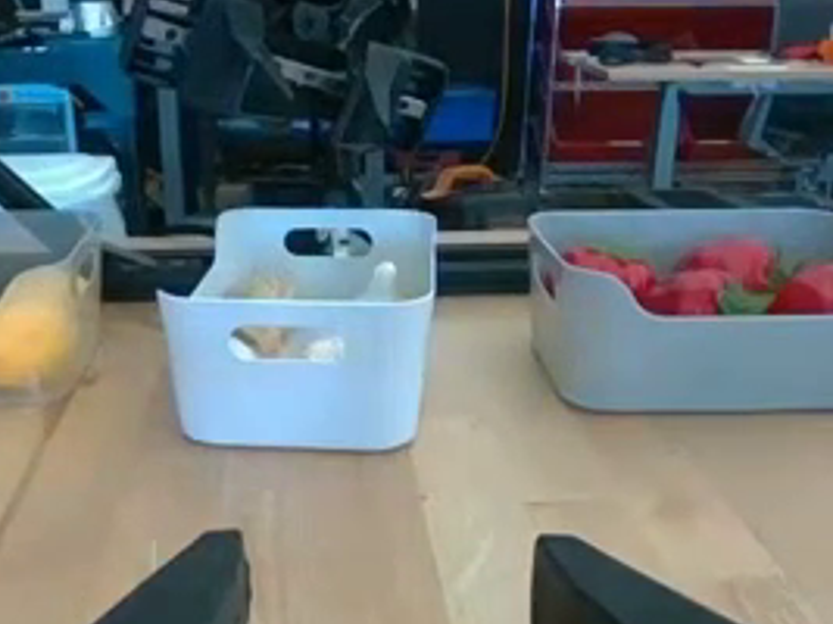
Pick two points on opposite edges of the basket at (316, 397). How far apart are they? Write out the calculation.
Actual size ≈ 12.7 cm
Edges: (166, 330), (428, 330)
Size in pixels = 428 - 166 = 262 px
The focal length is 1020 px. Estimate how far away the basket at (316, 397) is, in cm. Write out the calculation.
Distance = focal length · actual size / size in pixels = 1020 · 12.7 / 262 = 49.4 cm
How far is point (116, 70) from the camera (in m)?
2.59
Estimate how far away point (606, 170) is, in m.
3.72
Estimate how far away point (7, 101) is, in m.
2.52
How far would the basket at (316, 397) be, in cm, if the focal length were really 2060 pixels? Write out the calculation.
Distance = focal length · actual size / size in pixels = 2060 · 12.7 / 262 = 99.9 cm
